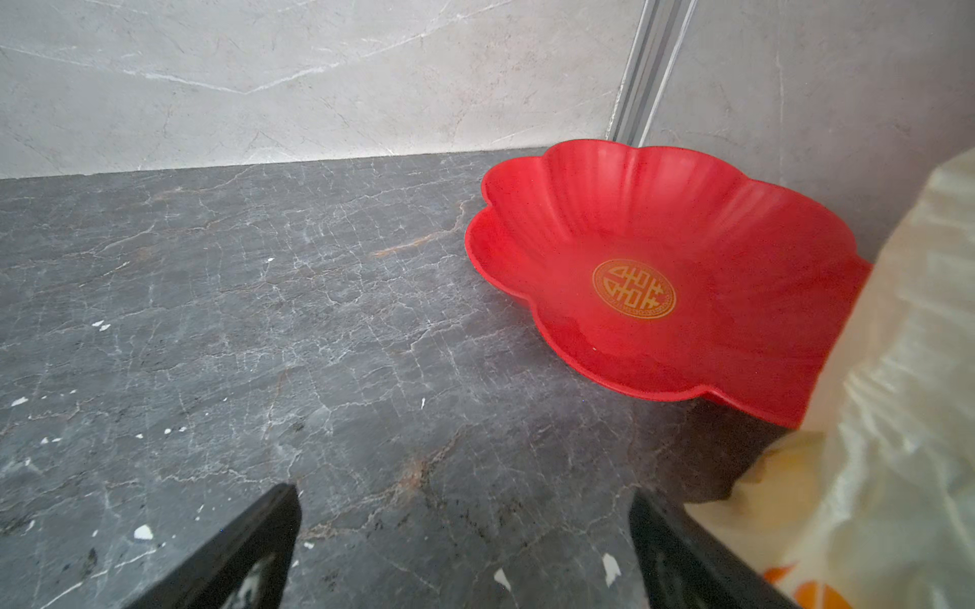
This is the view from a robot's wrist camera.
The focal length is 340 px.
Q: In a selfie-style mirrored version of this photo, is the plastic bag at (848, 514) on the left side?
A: yes
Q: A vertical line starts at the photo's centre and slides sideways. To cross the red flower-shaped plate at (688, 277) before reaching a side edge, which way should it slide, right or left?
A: right
